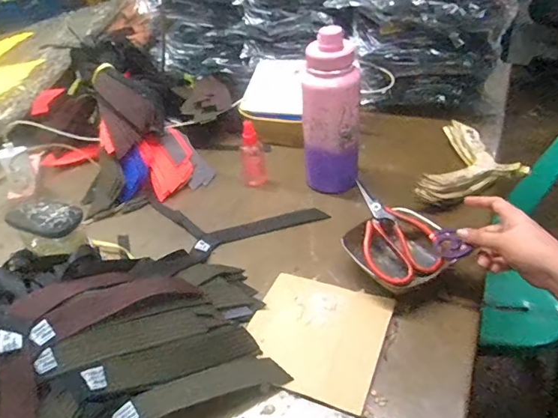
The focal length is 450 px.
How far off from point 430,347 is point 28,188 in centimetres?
74.1

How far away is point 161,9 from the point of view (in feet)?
3.699

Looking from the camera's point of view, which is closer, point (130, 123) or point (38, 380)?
point (38, 380)

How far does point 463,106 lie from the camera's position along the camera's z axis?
944 mm

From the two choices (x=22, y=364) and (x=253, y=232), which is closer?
(x=22, y=364)

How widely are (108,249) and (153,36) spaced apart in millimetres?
712

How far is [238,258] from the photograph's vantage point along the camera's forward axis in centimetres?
67.4

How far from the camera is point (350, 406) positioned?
0.480 metres

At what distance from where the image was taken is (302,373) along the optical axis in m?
0.511

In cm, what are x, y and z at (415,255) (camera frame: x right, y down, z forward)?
(19.0, 6.5, 63.5)

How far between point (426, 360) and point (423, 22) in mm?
591

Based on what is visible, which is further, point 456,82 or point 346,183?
point 456,82

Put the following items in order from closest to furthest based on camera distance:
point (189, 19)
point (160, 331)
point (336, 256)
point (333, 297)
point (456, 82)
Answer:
point (160, 331) < point (333, 297) < point (336, 256) < point (456, 82) < point (189, 19)

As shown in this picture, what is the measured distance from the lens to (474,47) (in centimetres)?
81.8

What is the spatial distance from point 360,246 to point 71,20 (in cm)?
116.3

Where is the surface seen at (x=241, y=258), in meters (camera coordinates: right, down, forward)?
(-0.055, 0.074, 0.673)

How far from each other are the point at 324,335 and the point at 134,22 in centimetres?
105.5

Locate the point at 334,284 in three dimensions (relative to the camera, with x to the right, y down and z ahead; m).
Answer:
(0.076, 0.103, 0.622)

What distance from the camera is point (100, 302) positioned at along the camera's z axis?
50.2 cm

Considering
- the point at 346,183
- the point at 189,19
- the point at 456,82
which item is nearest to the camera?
the point at 346,183

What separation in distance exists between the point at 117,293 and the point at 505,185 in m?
0.600

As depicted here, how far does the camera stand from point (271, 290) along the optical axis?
610mm

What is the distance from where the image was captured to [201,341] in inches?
20.40
